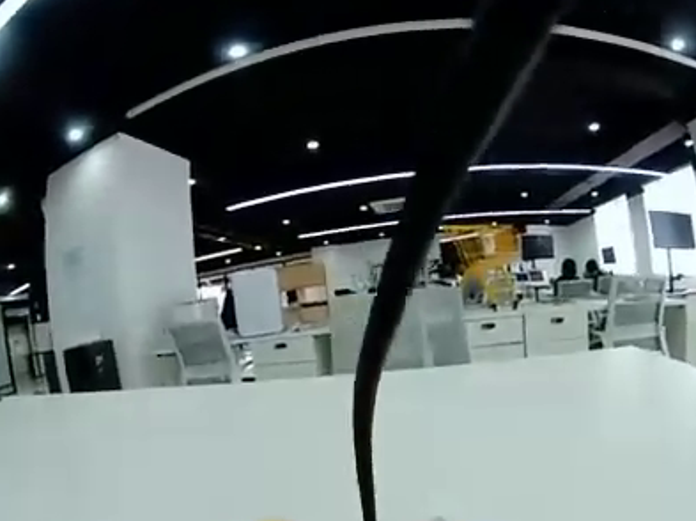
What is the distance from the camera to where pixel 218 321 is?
2.182 m

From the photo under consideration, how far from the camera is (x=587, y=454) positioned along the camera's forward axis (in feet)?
0.796

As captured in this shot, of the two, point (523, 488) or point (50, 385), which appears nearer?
point (523, 488)

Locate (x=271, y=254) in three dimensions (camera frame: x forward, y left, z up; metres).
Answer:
(5.440, 1.111, 0.112)

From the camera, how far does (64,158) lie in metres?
2.784

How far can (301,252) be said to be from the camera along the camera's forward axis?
5.420 meters

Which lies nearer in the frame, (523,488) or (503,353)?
(523,488)

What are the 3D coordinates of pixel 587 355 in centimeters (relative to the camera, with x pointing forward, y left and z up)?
(62.6, -48.4, -16.5)

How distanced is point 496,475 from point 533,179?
6016mm

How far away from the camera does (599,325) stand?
195.1 centimetres

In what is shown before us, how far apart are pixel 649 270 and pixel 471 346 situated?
201.71 inches

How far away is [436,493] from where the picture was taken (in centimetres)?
23.3

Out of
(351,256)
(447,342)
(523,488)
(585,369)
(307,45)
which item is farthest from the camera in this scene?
(351,256)

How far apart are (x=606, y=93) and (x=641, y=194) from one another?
3.060m

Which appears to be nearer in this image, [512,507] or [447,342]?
[512,507]

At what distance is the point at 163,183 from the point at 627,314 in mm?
3666

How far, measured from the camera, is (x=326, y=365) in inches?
85.37

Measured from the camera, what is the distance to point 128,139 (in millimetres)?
2621

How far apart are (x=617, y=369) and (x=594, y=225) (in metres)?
5.993

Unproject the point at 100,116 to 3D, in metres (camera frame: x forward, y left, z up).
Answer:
(2.717, 2.218, 1.483)

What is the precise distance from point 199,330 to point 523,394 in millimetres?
2148

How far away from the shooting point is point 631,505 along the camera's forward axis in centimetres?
15.4

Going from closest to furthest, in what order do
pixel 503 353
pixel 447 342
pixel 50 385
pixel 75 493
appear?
pixel 75 493
pixel 447 342
pixel 503 353
pixel 50 385
